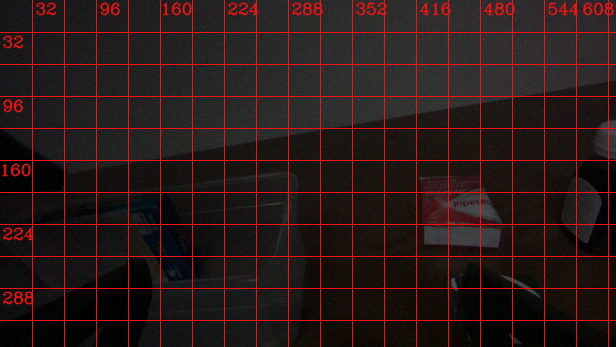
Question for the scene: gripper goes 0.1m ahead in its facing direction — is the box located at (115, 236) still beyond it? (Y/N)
Y
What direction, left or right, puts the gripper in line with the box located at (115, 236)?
Left
